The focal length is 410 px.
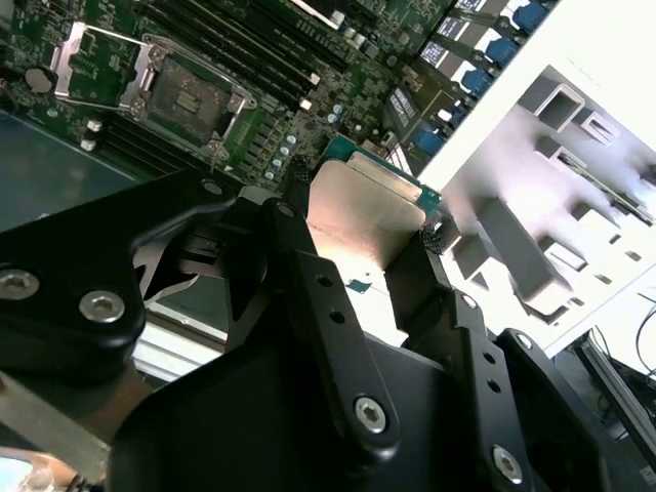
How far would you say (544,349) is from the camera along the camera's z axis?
1.760 feet

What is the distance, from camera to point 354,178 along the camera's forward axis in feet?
0.45

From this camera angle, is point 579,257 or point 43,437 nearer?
point 43,437

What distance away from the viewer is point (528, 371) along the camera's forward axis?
0.10 metres

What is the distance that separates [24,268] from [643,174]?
49.6cm

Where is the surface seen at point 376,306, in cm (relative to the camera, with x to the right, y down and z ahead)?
(6.1, 7.6, 49.5)

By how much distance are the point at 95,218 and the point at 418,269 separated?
0.10 metres

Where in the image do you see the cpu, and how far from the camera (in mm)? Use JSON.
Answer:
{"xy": [369, 210], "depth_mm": 142}

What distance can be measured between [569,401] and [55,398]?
102 millimetres

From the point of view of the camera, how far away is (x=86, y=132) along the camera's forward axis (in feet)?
1.14

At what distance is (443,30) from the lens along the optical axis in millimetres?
321

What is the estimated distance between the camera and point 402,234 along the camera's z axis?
146 mm

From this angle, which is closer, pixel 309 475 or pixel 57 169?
pixel 309 475

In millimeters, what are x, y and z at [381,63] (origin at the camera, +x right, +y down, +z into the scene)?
(46, -150, 335)

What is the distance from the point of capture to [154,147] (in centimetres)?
37.1

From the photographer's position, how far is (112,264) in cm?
7.1

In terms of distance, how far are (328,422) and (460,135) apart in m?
0.19

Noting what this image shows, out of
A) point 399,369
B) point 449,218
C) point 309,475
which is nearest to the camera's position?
point 309,475
